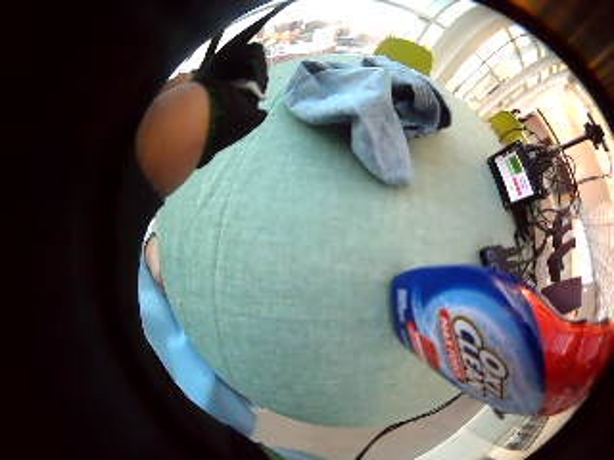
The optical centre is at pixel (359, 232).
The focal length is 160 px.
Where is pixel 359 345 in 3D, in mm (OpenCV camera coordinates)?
(0, 113, 129)

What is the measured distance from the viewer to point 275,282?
4.89 inches

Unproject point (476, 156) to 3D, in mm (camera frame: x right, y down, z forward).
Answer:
(273, -177, 272)

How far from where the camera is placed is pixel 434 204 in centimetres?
19.3

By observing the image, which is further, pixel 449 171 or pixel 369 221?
pixel 449 171

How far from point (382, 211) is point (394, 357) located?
0.163 m

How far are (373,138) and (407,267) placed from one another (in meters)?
0.138

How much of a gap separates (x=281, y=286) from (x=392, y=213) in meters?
0.135

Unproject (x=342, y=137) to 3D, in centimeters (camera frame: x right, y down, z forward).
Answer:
(-2.2, -12.2, 17.7)

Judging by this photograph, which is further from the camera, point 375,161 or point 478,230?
point 478,230

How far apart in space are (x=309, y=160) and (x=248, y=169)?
0.242 feet

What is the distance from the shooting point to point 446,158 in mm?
227

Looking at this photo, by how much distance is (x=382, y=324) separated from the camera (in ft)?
0.452

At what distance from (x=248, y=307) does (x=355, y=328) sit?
0.104 m

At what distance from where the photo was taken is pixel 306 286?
0.428ft

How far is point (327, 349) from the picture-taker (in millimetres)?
119

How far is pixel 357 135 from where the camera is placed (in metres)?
0.143

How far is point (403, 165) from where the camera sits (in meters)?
0.162

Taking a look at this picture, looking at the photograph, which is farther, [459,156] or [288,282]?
[459,156]

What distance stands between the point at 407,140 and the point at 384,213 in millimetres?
136

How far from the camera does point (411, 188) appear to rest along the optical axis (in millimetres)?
187
